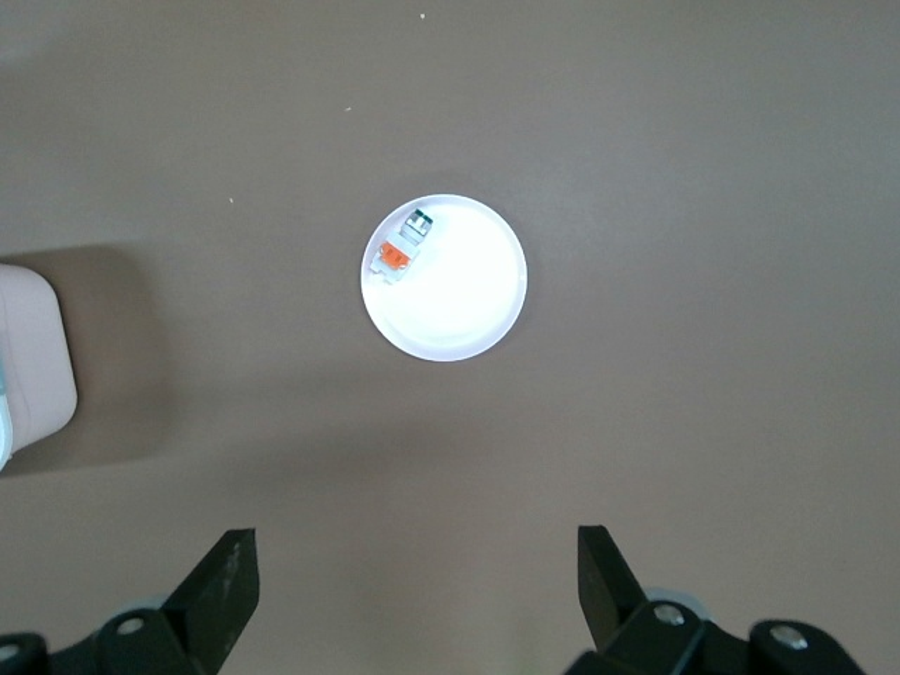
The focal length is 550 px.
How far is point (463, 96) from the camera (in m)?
0.600
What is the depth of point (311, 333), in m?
0.630
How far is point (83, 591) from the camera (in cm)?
66.6
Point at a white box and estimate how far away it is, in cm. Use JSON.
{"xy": [38, 397], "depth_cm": 56.3}
